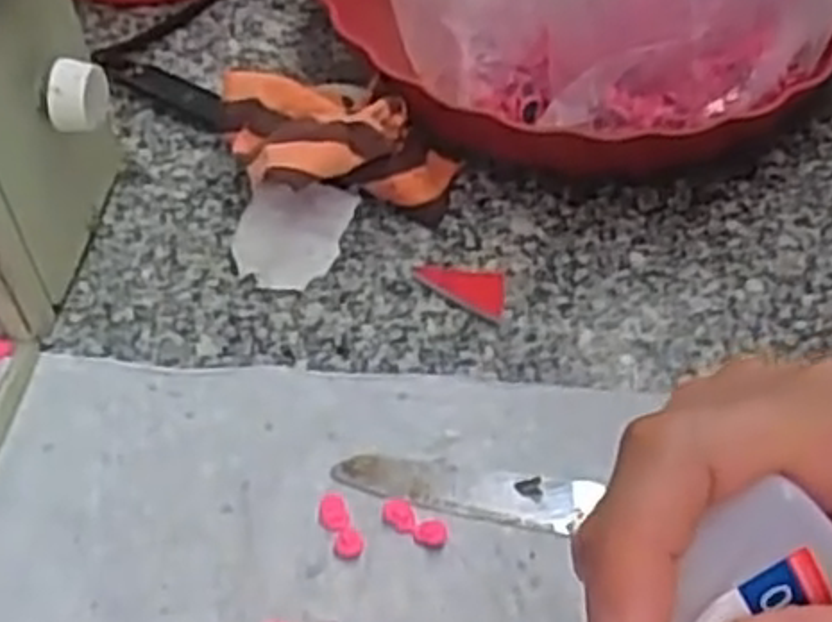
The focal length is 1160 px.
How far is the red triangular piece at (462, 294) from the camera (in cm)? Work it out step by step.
Opposite edges: (413, 273), (505, 283)
True size ≈ 3.7 cm
Size in the image = √((505 − 413)² + (283 − 273)²) = 93 px
Depth = focal length × true size ÷ size in the image = 1160 × 3.7 ÷ 93 = 46.2 cm
